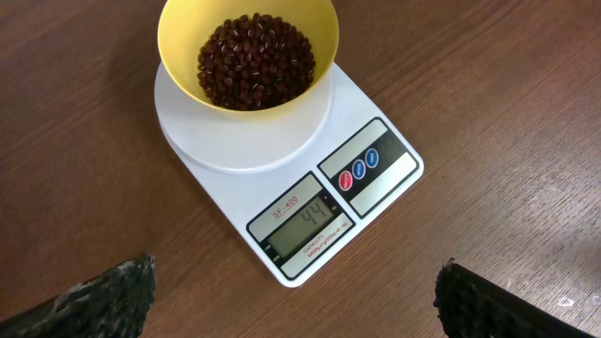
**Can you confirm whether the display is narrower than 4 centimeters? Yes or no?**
yes

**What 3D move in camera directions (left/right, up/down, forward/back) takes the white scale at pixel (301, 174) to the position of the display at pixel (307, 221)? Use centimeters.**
right 0.4 centimeters; down 3.7 centimeters; back 0.4 centimeters

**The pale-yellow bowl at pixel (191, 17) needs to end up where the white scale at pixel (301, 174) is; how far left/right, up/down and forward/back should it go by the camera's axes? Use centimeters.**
right 8.0 centimeters; down 11.4 centimeters; forward 2.3 centimeters

